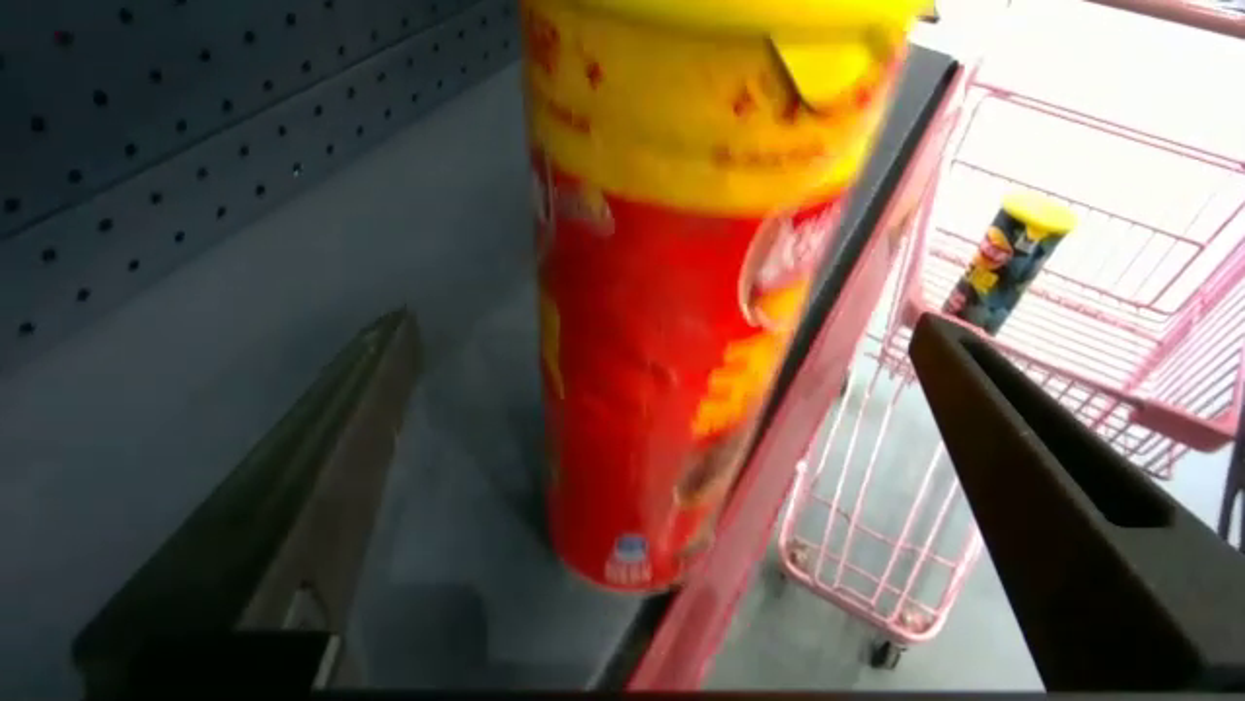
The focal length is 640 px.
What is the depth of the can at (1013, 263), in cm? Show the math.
True size ≈ 5.6 cm
Endpoints: (982, 246), (1034, 275)
Size in pixels = √((1034 − 982)² + (275 − 246)²) = 60 px
Distance = focal length × true size / size in pixels = 640 × 5.6 / 60 = 59.7 cm
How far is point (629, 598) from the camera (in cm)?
22.7
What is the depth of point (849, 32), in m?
0.090
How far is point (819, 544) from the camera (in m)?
1.208
